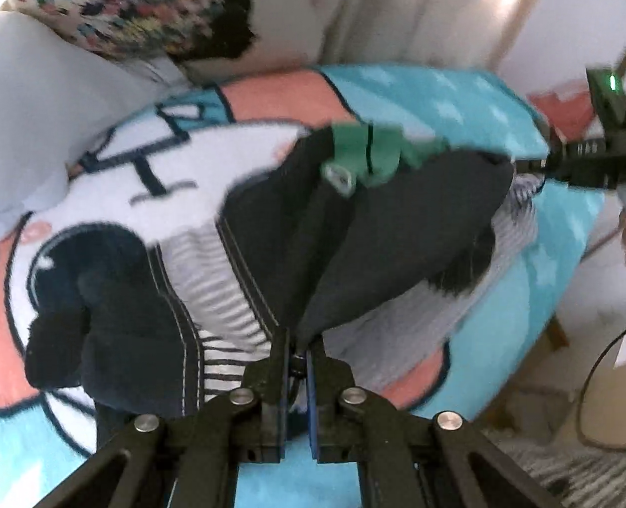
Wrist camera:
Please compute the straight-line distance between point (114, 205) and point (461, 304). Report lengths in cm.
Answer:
About 28.3 cm.
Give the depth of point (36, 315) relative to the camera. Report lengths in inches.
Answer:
Its depth is about 5.9 in.
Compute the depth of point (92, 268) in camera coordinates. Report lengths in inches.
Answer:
Close to 7.1 in.
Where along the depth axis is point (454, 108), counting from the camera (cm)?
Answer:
Its depth is about 39.2 cm.
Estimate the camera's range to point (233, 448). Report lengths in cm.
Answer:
6.1 cm or so.
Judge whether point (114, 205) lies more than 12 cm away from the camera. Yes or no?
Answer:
yes
